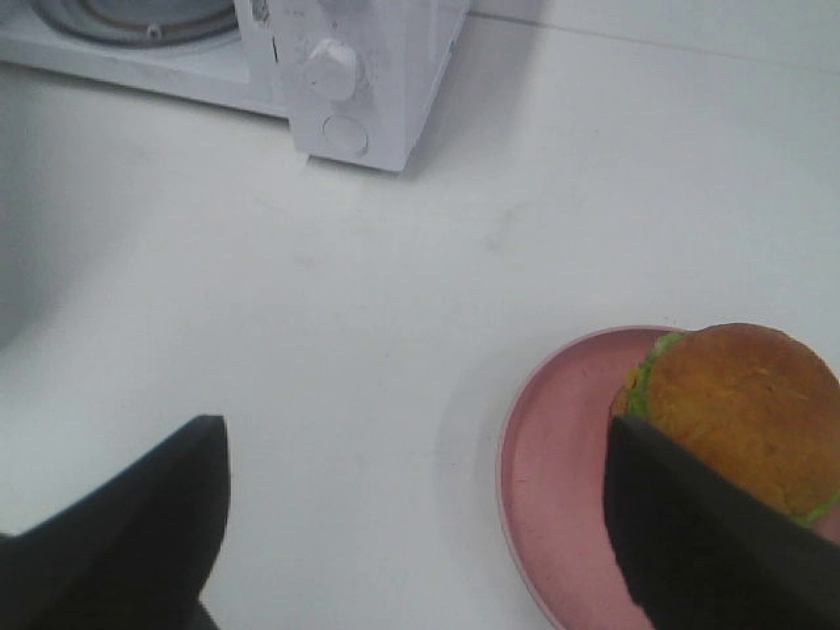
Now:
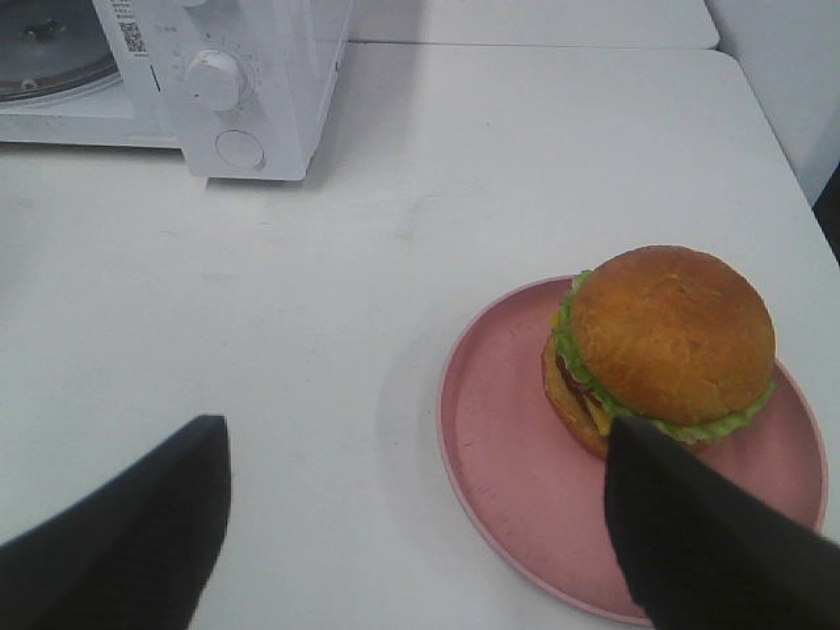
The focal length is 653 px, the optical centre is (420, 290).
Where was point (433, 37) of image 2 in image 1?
[554, 20]
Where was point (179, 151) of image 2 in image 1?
[286, 121]
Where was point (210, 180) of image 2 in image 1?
[311, 157]
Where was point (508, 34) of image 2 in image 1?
[634, 30]
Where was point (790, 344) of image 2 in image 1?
out of view
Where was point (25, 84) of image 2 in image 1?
[150, 31]
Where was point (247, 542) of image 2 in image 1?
[303, 531]
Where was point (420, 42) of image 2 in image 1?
[540, 24]
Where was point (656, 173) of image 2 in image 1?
[765, 216]
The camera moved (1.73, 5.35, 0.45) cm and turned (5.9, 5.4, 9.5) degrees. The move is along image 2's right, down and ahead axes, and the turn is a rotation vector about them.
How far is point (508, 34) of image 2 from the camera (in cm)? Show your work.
Same point in image 1: (634, 30)
Lens distortion: small
Corrected for the turn = (634, 30) rotated by (-5.9, -5.4, -9.5) degrees = (524, 85)
Disparity in y = 85 - 34 = 51 px
Pixels from centre = 85 - 290 = -205 px
Depth = (focal length · move down - pixels from centre · move ahead) / disparity = (653 · 5.35 - (-205) · 0.45) / 51 = (3493.55 - (-92.25)) / 51 = 3585.8 / 51 = 70.3 cm
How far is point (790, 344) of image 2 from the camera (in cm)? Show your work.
Same point in image 1: out of view, so can't triangulate
Depth ≈ 43.0 cm
